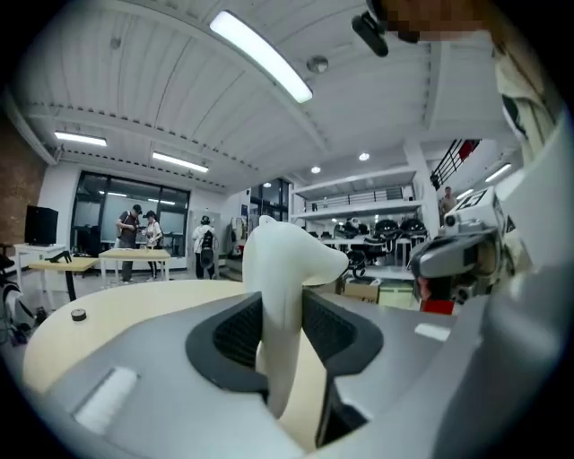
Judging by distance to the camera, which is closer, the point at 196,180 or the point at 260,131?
the point at 260,131

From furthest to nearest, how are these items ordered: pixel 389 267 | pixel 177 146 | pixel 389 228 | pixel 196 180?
pixel 196 180
pixel 177 146
pixel 389 267
pixel 389 228

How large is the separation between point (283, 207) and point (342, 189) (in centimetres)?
435.2

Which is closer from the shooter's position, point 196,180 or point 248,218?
point 196,180

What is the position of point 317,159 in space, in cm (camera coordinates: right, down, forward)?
(71.2, -157.3, 287.4)

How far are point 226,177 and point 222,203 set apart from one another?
1124mm

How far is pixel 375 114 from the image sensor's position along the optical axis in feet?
4.961

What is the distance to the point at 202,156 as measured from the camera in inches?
92.91

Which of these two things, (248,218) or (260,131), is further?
(248,218)

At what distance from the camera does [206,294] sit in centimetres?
71.4

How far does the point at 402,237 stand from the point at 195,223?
4583mm

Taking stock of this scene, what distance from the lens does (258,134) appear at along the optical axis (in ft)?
7.190

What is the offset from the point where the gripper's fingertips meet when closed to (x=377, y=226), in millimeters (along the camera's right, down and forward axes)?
(1155, -68, 1429)

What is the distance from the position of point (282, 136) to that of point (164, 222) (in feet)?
13.446

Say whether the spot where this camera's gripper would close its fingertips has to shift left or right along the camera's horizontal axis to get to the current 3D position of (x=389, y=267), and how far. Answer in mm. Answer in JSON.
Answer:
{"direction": "right", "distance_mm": 1478}

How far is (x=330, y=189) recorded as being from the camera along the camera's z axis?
219.4cm

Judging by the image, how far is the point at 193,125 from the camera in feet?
5.732

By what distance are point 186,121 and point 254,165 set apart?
6.180 ft

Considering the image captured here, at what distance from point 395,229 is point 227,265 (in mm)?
4606

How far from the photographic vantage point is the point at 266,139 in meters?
2.327

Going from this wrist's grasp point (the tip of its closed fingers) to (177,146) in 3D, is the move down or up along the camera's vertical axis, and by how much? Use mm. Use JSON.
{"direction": "up", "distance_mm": 1570}

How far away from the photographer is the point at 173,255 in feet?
11.520

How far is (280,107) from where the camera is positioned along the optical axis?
1.583 meters

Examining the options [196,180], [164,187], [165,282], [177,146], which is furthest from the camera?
[196,180]

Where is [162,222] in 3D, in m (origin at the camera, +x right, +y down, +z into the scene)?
(-3.739, -0.143, 3.279)

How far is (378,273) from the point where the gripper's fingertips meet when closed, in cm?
184.4

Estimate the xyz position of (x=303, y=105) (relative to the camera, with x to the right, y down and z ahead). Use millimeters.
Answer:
(256, -1777, 1562)
